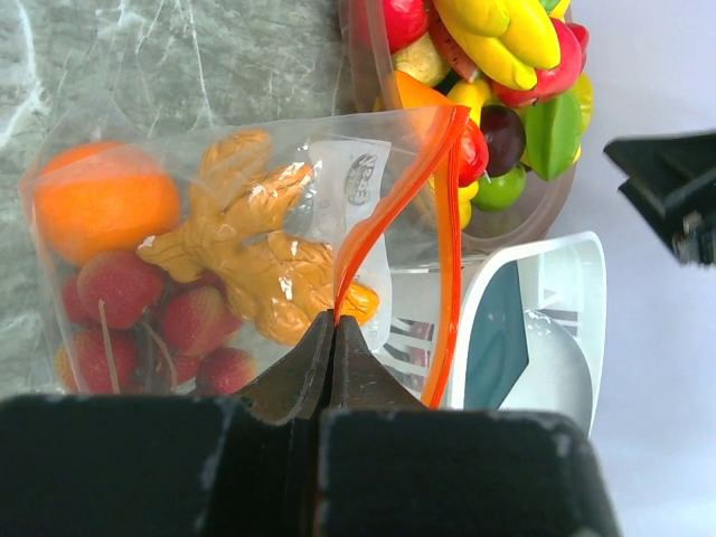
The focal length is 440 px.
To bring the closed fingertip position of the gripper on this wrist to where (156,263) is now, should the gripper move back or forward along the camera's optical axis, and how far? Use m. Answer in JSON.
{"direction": "forward", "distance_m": 0.085}

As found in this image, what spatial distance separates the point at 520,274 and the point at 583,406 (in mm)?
199

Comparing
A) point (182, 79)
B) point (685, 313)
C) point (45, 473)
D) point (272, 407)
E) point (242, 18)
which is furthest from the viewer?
point (685, 313)

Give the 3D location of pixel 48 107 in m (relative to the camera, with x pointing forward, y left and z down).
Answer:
(0.266, 0.189, -0.100)

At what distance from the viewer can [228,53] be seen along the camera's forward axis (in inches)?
13.75

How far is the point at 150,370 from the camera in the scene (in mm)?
235

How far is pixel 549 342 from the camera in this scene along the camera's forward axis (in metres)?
0.619

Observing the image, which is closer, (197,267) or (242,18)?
(197,267)

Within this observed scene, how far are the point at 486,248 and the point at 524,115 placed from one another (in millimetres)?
147

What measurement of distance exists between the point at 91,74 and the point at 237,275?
178 mm

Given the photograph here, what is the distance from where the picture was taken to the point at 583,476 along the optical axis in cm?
3.0

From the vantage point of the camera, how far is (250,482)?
1.78 inches

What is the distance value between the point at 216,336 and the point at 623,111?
2.179 feet

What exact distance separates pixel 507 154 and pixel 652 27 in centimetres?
35.2

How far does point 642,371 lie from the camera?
652mm

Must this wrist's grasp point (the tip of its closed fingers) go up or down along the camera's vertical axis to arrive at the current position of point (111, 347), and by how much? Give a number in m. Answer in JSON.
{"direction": "down", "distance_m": 0.023}

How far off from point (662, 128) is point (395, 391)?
70.1cm

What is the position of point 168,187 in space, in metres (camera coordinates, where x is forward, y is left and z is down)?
(0.243, 0.105, -0.047)

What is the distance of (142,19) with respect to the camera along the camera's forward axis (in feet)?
0.988

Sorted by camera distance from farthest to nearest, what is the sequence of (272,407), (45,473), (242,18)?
1. (242,18)
2. (272,407)
3. (45,473)

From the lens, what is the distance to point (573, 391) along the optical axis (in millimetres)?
600

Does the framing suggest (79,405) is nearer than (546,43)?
Yes

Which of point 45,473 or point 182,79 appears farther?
point 182,79

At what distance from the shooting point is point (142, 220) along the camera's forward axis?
23.2 cm

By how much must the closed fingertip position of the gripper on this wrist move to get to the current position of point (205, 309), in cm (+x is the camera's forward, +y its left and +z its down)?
(8.6, 7.6, 0.3)

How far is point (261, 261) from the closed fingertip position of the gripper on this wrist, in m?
0.095

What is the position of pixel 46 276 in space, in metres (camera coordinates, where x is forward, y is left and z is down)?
(0.262, 0.188, 0.003)
